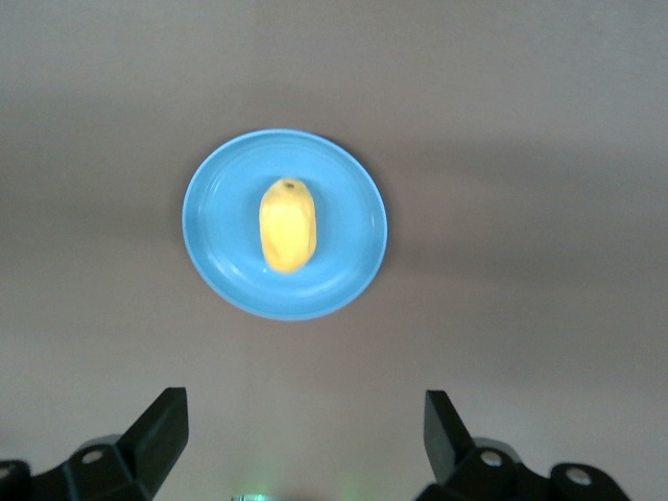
Measure the width of the plate from the image. Answer in centimetres. Answer in JSON.
Answer:
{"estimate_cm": 19.7}
